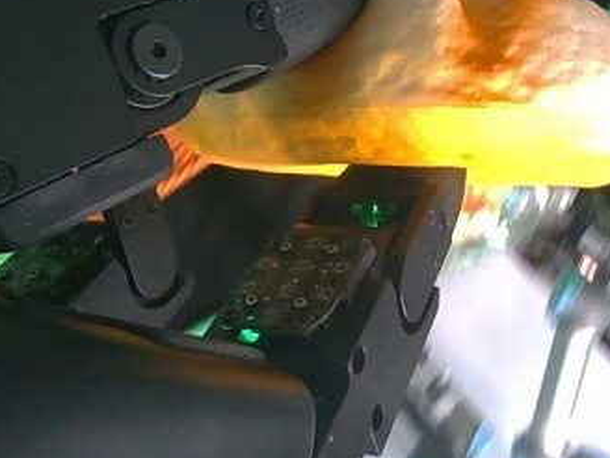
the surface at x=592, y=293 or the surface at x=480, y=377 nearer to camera I'd say the surface at x=592, y=293.
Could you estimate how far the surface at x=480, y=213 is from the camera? The depth is 0.99m.
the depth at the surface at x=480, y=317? It's 1.91m away.
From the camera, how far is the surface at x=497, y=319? Approximately 1.91m.
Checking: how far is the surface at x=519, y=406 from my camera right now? 1.84m from the camera.
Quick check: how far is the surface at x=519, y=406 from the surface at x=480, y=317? Roughly 0.25m in a straight line.
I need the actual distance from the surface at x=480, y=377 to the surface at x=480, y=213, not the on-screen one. Roughly 0.98m.
